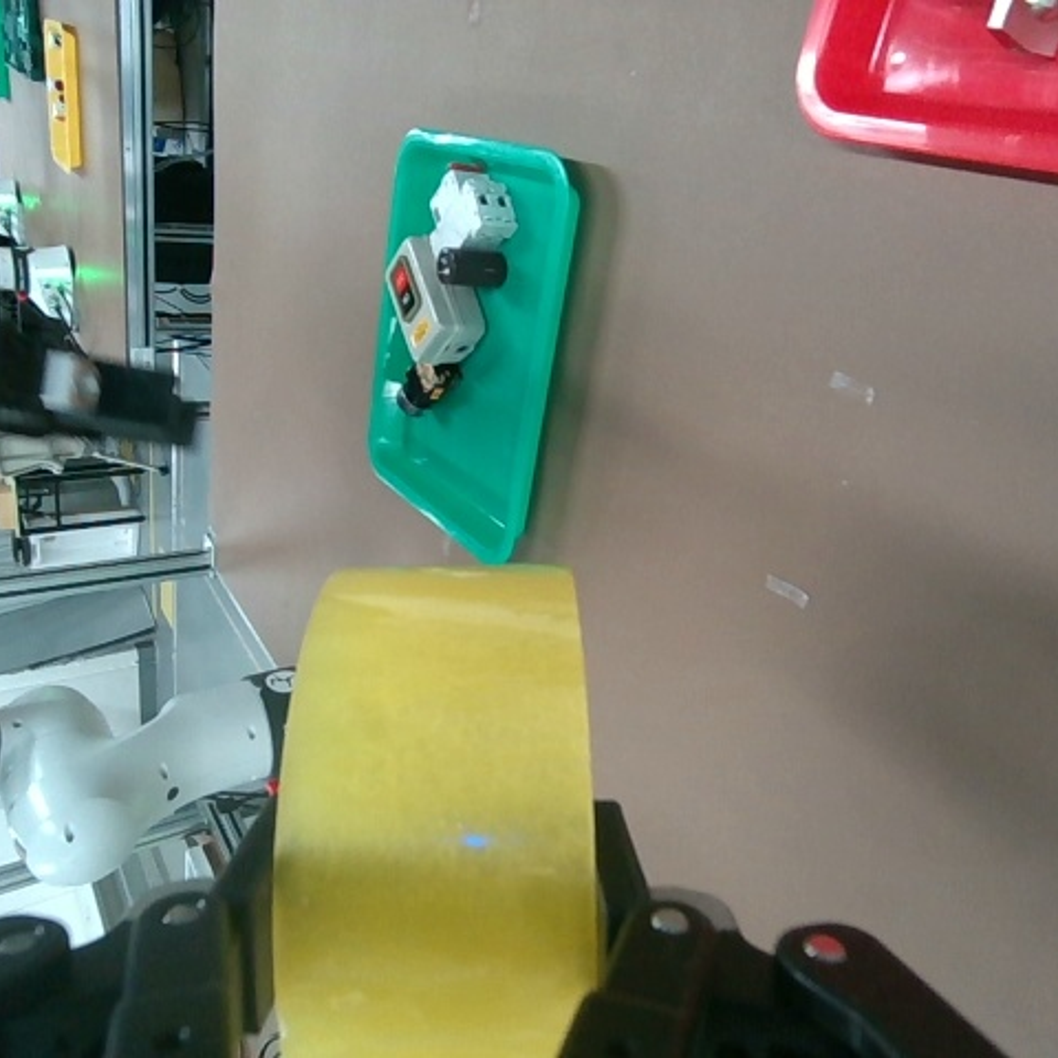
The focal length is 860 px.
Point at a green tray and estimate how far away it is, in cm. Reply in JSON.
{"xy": [461, 461], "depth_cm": 79.8}
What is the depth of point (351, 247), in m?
0.950
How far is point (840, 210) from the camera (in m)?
0.459
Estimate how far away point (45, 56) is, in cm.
214.0
